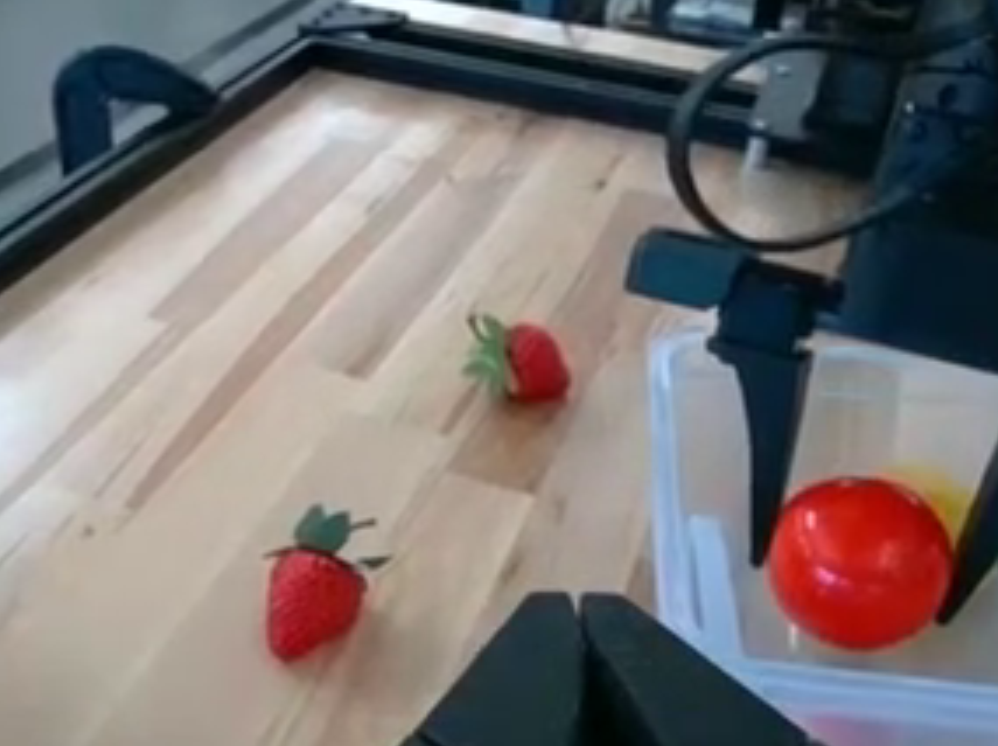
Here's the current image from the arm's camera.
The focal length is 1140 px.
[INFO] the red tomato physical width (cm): 5.3
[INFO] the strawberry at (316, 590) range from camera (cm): 36.5
